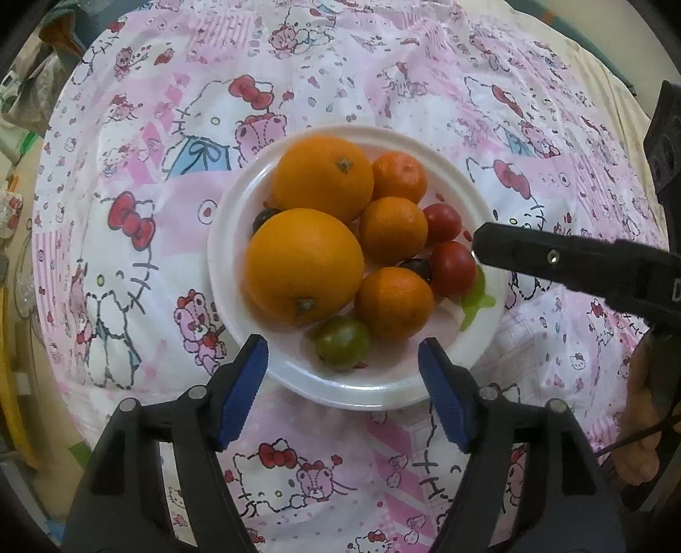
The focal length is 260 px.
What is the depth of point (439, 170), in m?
0.187
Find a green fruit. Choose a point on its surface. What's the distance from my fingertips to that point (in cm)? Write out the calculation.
Where the fingertips would meet: at (341, 341), depth: about 13.1 cm
Green fruit: at (343, 343), depth: about 13.3 cm
Ahead = object depth - fingertip depth = 13.3 - 13.1 = 0.2 cm
Right of the fingertips: about 0.1 cm
Down from the fingertips: about 0.2 cm
Straight-line distance = sqrt(ahead^2 + right^2 + down^2) = sqrt(0.2^2 + 0.1^2 + 0.2^2) = 0.3 cm
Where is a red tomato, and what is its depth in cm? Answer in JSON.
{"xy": [453, 268], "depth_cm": 15.6}
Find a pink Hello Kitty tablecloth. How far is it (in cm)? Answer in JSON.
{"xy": [140, 238], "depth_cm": 13.6}
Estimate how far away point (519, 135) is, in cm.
22.8
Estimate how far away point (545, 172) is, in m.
0.216
